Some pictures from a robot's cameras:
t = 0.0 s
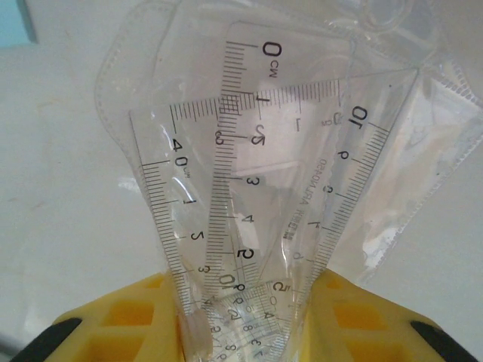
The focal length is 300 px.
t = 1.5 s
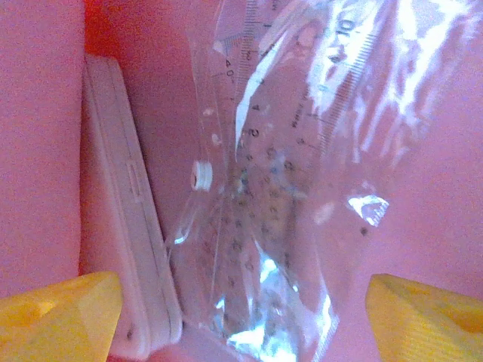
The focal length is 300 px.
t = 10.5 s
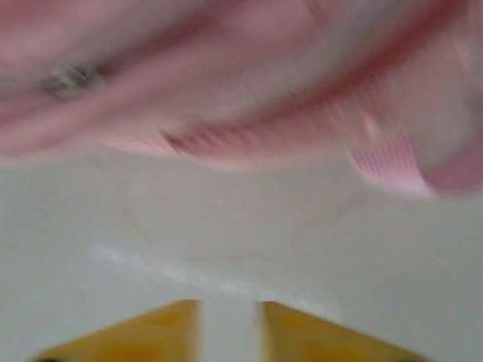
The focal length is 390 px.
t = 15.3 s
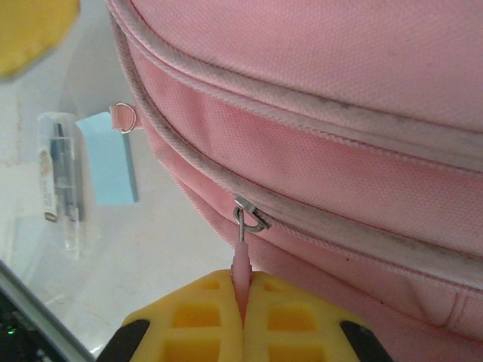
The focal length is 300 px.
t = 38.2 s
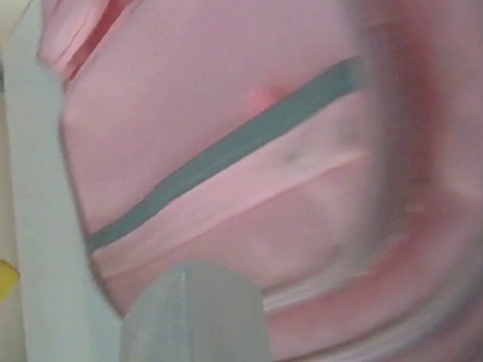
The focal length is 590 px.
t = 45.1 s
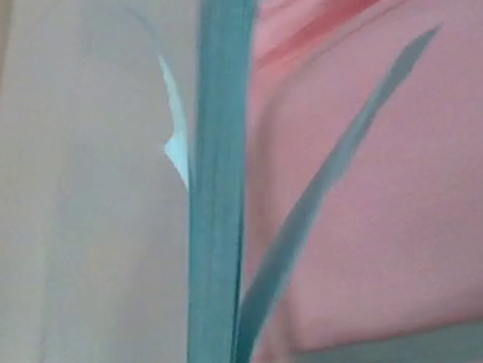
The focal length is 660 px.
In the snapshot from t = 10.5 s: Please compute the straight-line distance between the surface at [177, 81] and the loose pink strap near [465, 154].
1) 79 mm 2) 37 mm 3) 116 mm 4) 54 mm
3
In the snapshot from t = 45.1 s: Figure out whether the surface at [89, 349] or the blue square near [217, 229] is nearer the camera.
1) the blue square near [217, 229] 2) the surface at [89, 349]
1
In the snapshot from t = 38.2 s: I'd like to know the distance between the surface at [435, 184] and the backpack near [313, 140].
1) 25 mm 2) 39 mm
2
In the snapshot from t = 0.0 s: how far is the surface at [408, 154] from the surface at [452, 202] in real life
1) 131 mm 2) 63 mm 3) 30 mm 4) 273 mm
3
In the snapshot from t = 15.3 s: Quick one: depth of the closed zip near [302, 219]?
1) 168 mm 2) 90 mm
2
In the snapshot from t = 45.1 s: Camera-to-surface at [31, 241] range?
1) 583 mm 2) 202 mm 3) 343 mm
1
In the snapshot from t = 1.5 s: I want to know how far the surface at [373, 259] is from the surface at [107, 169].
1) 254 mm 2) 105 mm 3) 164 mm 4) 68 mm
3
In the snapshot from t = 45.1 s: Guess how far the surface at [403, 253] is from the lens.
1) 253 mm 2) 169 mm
2
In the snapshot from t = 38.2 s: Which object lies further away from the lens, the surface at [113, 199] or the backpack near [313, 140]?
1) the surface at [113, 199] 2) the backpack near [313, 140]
1
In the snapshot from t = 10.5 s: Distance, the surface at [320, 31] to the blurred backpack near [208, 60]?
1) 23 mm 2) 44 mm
2
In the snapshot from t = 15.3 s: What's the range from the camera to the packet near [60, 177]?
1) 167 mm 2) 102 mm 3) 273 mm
3
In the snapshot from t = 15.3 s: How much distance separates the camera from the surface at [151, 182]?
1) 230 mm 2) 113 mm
1
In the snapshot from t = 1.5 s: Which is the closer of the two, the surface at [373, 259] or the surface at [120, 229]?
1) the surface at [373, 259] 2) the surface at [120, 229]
1
